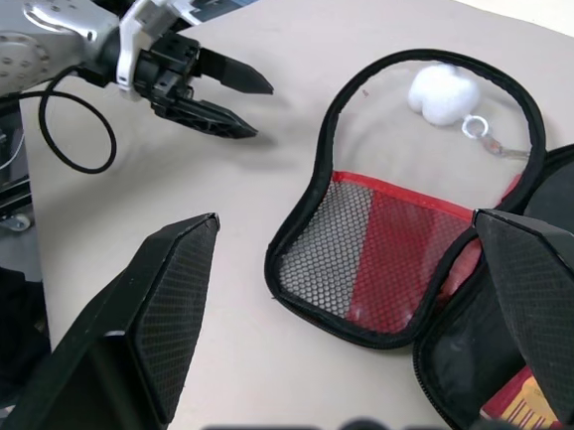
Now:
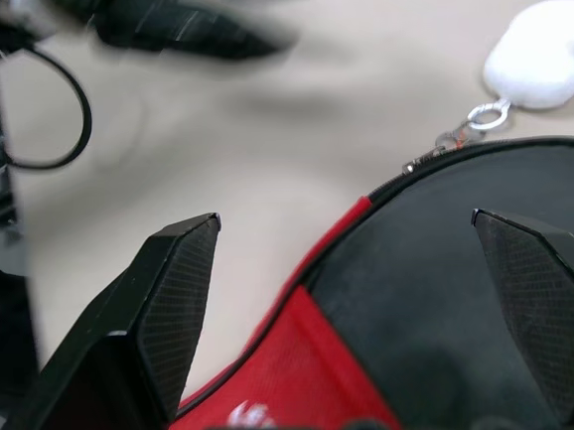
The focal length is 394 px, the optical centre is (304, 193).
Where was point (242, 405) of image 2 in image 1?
hidden
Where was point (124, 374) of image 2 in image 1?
on the gripper
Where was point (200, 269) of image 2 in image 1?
on the gripper
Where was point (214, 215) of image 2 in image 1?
on the gripper
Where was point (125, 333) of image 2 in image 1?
on the gripper
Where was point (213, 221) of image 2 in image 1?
on the gripper
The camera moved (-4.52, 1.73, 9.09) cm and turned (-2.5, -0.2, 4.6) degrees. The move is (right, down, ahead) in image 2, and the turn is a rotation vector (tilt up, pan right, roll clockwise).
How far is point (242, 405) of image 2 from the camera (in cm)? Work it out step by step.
In image 1: hidden, so can't triangulate
Estimated depth ~ 15.6 cm
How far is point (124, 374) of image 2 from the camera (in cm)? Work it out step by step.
In image 1: it moves with the camera, so can't triangulate
Estimated depth ~ 6.2 cm
